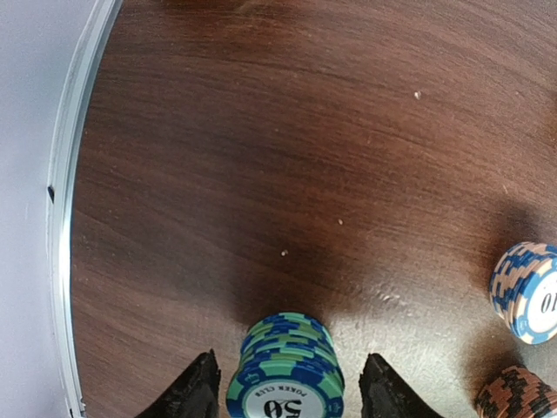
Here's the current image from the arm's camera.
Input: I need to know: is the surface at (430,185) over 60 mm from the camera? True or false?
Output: True.
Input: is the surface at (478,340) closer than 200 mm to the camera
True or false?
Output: True.
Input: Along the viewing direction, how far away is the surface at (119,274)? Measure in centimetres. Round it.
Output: 13 cm.
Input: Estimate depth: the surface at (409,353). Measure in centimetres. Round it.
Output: 12 cm.
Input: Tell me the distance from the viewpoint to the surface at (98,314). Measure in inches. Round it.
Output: 5 in.
